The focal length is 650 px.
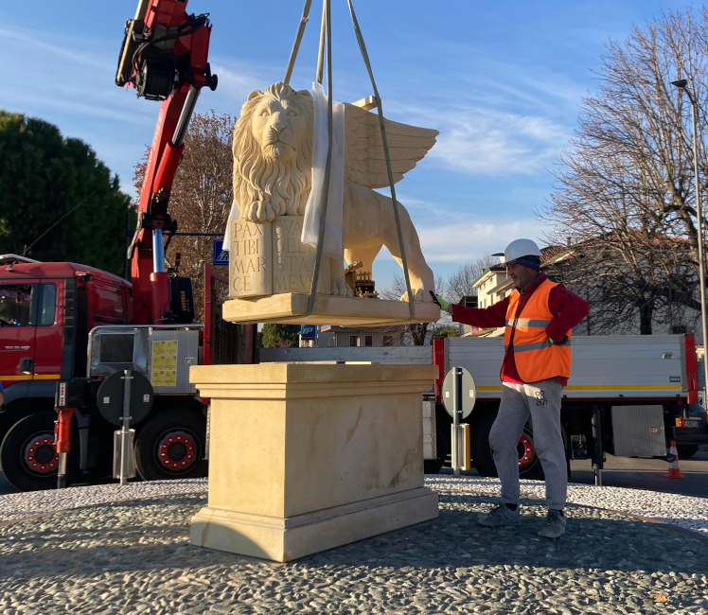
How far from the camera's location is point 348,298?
4035 millimetres

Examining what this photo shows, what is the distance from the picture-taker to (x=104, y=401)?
275 inches

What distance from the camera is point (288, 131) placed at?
3.91 meters

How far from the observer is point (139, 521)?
14.8ft

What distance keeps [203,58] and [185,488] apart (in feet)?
22.6

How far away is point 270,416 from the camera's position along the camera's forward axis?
3621mm

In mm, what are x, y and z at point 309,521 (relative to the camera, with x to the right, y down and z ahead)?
(-243, 1183, 3561)

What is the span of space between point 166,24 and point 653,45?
15635mm

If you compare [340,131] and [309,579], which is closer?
[309,579]

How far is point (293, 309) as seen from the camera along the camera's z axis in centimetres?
366

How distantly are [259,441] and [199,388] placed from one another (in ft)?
2.17

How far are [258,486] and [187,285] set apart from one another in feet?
24.5

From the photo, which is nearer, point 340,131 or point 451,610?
point 451,610

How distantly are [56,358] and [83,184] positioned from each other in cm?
1650

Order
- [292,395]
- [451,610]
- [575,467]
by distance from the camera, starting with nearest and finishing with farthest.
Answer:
1. [451,610]
2. [292,395]
3. [575,467]

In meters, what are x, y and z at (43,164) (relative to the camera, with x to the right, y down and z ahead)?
(-10.55, -4.87, 21.91)

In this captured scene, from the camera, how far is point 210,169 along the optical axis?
930 inches

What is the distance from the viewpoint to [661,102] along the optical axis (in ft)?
62.0

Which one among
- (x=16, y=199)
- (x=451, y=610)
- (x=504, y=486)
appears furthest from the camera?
(x=16, y=199)

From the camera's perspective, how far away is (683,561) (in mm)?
3539

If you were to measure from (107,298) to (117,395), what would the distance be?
263 cm

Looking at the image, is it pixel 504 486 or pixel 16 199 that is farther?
pixel 16 199

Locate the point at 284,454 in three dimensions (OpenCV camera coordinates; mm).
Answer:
(-380, 804, 3525)
